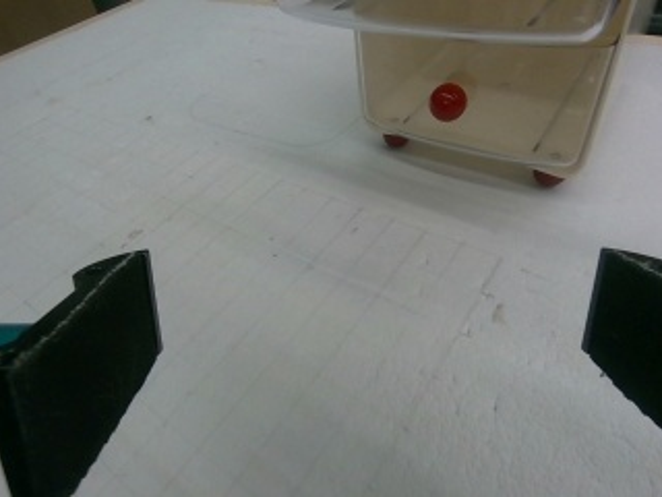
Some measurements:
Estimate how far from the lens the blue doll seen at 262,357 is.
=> blue doll not visible
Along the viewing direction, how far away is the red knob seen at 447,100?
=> 20.6 cm
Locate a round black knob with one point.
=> no round black knob in view
